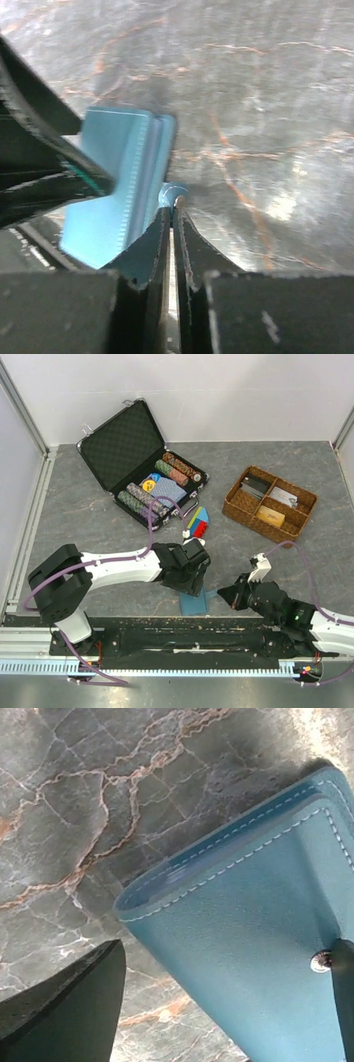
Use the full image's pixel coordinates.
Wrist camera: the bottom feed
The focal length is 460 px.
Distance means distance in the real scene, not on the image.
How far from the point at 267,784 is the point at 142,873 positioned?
0.05 meters

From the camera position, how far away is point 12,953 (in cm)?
16.3

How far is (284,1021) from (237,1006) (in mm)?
19

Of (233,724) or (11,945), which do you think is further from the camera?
(11,945)

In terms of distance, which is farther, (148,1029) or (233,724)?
(148,1029)

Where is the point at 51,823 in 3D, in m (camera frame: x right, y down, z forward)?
(-0.036, -0.018, 0.140)

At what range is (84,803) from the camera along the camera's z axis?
13.7 centimetres

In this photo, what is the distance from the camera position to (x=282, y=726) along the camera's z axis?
0.13m

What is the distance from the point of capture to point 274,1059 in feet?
0.54

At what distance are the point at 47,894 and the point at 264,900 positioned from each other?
0.07m

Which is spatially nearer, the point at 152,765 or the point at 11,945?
the point at 152,765

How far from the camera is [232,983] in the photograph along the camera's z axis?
14.5cm

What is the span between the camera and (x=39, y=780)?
134 mm

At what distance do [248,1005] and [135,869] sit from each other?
0.06m

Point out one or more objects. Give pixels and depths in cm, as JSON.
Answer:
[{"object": "card holder", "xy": [255, 947], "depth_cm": 13.9}]

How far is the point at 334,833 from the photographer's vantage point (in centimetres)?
12.4

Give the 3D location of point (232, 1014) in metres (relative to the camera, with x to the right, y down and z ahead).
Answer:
(0.019, 0.043, 0.151)

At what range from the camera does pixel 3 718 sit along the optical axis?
0.12 m
